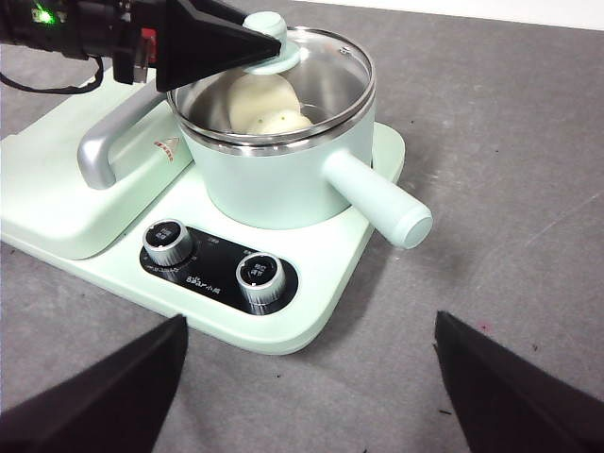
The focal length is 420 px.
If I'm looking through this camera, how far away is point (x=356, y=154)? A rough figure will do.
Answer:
Close to 32 centimetres.
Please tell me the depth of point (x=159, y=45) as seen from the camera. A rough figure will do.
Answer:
Approximately 27 centimetres.
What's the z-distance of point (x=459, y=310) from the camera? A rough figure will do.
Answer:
Approximately 35 centimetres.
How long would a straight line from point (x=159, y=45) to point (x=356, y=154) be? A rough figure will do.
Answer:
roughly 15 centimetres
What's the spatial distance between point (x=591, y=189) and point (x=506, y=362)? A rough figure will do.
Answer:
Roughly 41 centimetres in a straight line.
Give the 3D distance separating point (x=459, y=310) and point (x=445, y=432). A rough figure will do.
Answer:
approx 10 centimetres
